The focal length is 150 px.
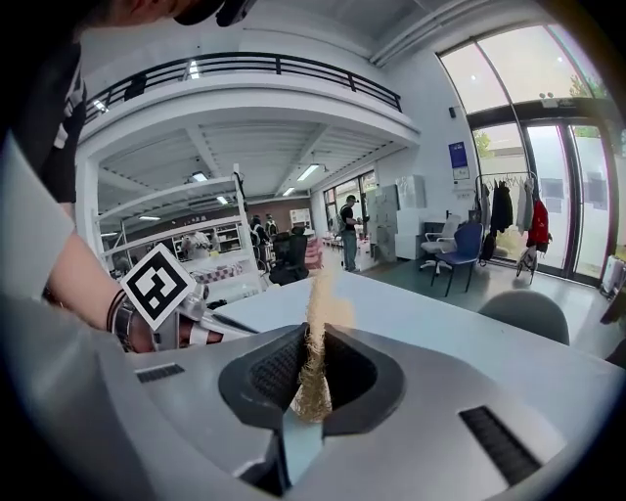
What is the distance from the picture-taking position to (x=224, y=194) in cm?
175.4

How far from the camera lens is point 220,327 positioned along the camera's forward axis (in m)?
0.142

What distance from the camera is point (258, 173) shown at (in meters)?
3.689

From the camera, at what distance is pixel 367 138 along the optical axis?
8.671 ft

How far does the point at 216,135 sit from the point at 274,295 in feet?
8.673

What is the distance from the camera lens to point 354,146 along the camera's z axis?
9.755 feet

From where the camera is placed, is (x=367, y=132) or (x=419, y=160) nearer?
(x=367, y=132)

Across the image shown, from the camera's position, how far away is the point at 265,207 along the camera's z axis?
439.7 cm

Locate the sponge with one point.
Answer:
(316,333)

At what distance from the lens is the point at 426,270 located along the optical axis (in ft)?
6.760

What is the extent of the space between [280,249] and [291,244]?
59.1 centimetres

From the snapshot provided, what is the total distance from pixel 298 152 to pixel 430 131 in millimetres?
2847

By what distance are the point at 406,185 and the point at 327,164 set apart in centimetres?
229.9

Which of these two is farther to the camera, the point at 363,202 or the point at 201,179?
the point at 363,202

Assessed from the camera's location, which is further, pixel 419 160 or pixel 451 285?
pixel 419 160

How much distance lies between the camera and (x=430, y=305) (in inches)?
13.80

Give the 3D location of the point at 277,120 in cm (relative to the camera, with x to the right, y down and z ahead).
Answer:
(-59.4, -197.3, 177.3)

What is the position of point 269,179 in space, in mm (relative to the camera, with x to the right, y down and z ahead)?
(-1410, -2136, 4070)
